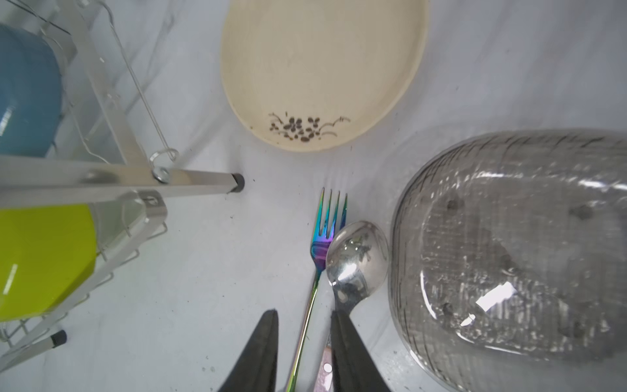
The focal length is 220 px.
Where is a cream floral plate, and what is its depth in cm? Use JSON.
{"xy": [321, 61], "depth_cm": 17.7}
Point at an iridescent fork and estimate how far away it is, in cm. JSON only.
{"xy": [323, 233], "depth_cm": 17.7}
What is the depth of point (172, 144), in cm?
22.7
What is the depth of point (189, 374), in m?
0.219
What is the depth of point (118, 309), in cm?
25.1
